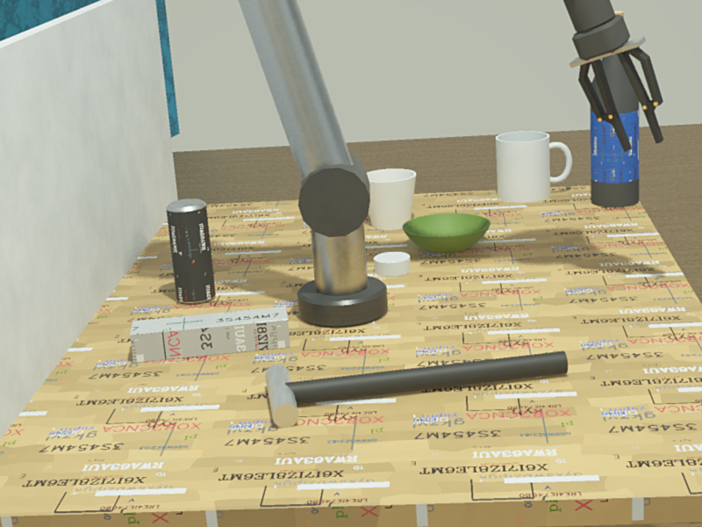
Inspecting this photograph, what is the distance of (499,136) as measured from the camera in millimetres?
2094

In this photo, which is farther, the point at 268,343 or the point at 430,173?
the point at 430,173

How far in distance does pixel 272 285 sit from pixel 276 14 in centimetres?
41.9

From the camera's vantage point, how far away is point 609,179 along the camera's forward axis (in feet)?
6.506

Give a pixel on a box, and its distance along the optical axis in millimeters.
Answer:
(210,334), 1487 millimeters

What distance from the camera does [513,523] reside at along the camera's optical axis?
3.666 ft

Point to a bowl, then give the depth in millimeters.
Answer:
(447, 228), 1891 millimeters

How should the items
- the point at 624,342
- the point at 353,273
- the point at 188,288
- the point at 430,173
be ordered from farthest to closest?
the point at 430,173
the point at 188,288
the point at 353,273
the point at 624,342

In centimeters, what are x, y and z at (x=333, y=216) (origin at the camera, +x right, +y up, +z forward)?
(-2.2, 5.7, 151.9)

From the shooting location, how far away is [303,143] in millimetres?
1509

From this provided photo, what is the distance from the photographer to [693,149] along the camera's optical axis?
18.505 ft

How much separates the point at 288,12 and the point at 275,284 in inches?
16.59

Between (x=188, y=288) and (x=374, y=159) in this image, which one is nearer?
(x=188, y=288)

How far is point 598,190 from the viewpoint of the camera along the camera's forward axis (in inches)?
78.73

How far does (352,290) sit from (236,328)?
0.534ft

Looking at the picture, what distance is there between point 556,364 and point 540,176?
0.751m

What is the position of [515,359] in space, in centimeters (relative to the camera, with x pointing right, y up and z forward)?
(17.7, -10.3, 135.4)

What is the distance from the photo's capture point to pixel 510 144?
2.041 metres

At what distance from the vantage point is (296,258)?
184.8cm
